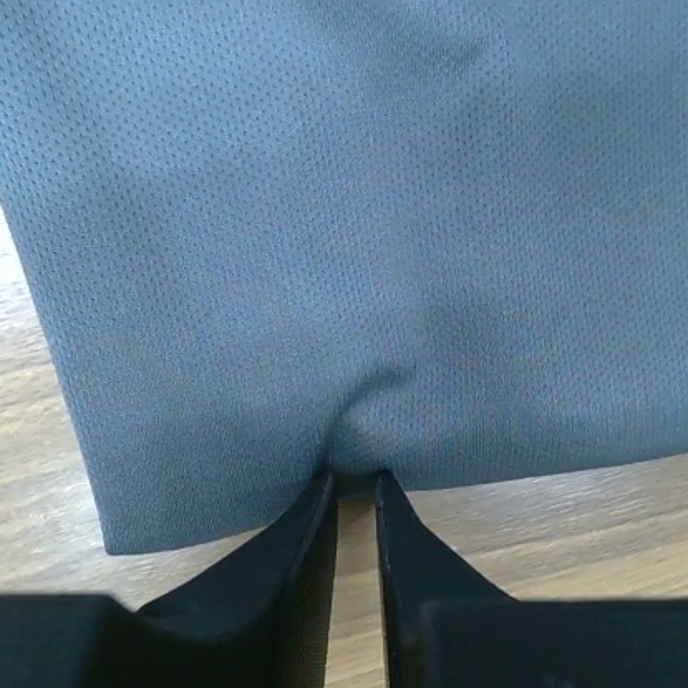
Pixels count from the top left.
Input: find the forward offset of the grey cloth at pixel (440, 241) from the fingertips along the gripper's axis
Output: Around 2.5 centimetres forward.
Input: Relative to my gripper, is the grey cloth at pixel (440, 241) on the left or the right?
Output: Right, that's it.
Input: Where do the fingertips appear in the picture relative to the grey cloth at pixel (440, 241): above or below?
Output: The fingertips appear below the grey cloth at pixel (440, 241) in the picture.
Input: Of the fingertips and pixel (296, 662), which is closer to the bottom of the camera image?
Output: Pixel (296, 662) is nearer the bottom of the camera image than the fingertips.
